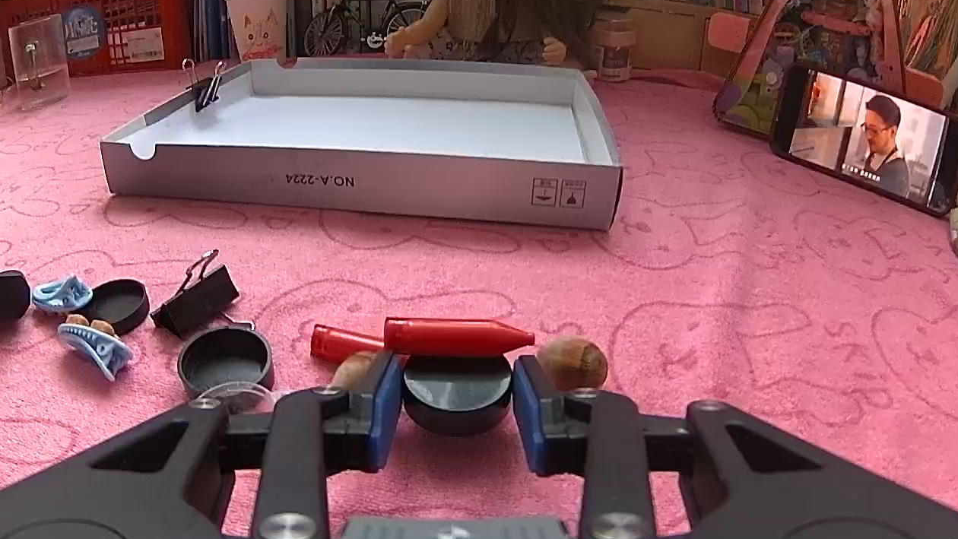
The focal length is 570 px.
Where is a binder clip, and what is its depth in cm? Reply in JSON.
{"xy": [206, 292], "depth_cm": 21.1}
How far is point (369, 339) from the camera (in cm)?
19.3
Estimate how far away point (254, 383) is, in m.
0.173
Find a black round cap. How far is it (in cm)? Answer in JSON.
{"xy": [452, 395], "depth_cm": 14.8}
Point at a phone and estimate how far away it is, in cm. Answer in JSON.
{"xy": [844, 128], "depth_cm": 36.2}
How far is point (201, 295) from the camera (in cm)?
20.9
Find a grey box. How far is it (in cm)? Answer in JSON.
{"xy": [531, 169], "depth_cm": 27.2}
